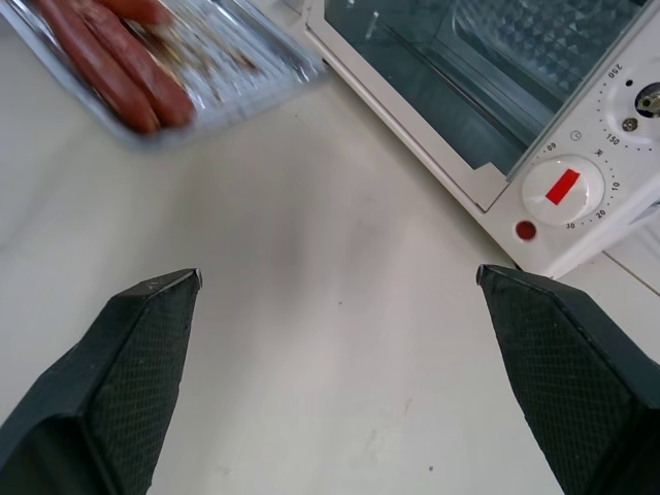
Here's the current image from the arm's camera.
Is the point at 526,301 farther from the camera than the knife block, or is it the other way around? I can't tell, because I don't see any knife block.
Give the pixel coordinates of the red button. 526,231
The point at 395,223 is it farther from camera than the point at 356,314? Yes
